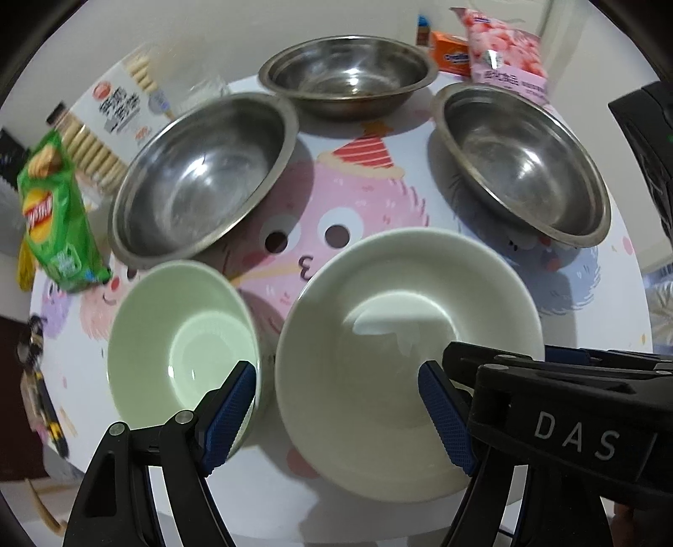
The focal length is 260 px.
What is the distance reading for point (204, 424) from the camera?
0.221 ft

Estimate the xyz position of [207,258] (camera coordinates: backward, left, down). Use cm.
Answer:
(-18.9, 10.5, -3.0)

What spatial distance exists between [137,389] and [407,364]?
7.18 inches

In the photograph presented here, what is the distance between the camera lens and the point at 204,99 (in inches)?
7.61

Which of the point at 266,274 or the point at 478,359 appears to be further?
the point at 266,274

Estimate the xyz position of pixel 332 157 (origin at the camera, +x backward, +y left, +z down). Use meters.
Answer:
(-0.200, 0.005, -0.118)

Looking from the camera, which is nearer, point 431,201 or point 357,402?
point 357,402

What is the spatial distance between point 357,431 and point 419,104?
29.7 cm

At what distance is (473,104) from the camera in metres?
0.16

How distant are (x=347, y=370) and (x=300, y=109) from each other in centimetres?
25.2

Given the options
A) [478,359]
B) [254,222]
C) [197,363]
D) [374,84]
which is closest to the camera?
[478,359]

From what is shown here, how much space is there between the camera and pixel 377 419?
134 millimetres

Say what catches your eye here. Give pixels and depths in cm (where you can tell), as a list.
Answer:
- pale green bowl [181, 341]: 16.8 cm
- green chip bag [59, 219]
- round table [597, 303]
- white bowl [404, 312]: 14.7 cm
- biscuit pack [114, 122]

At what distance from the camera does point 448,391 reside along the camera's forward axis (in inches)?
3.35

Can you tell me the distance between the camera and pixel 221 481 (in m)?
0.15

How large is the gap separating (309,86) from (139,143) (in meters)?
0.22

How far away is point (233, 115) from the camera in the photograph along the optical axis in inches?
7.32

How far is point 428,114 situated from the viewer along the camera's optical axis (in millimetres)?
206
